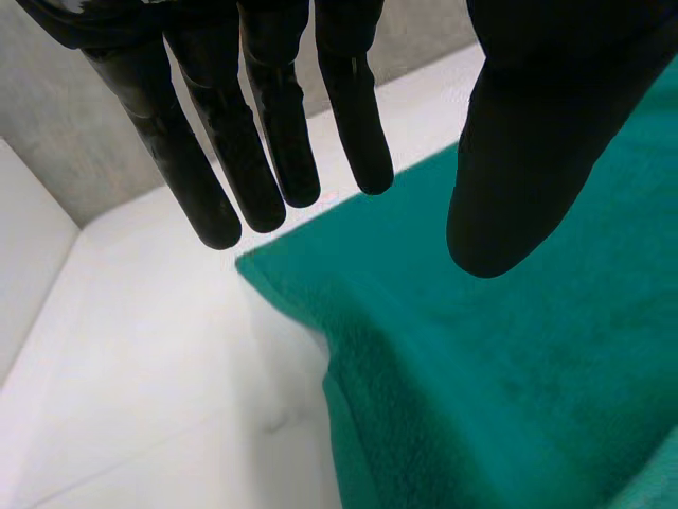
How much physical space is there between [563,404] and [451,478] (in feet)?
0.22

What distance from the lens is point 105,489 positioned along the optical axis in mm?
252

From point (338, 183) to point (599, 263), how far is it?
0.956 ft

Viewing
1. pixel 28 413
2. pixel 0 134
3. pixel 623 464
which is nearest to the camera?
pixel 623 464

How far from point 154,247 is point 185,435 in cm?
31.8

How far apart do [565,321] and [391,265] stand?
0.440 feet

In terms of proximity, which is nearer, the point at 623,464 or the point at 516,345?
the point at 623,464

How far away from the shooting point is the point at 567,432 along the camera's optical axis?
19.8 cm

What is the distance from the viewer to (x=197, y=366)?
1.033 feet

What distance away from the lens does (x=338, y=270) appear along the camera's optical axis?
13.82 inches

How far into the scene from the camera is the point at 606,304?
24.4cm

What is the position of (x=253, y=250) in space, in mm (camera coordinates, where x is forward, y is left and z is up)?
(424, 88, 7)

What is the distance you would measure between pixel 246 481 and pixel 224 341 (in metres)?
0.12

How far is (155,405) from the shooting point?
296mm

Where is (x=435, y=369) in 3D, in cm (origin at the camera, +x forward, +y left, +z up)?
(24.1, -5.6, -6.5)

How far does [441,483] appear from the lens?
195mm

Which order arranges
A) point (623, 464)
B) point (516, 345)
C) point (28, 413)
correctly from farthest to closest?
point (28, 413)
point (516, 345)
point (623, 464)

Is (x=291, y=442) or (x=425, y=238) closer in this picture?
(x=291, y=442)

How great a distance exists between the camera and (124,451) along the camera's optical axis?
27.2cm

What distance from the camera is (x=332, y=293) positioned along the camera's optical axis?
12.89 inches

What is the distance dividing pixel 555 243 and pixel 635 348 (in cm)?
9.4

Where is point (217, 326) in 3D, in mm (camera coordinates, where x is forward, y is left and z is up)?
(347, 102, -57)

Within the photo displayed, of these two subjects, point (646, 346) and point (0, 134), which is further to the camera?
point (0, 134)
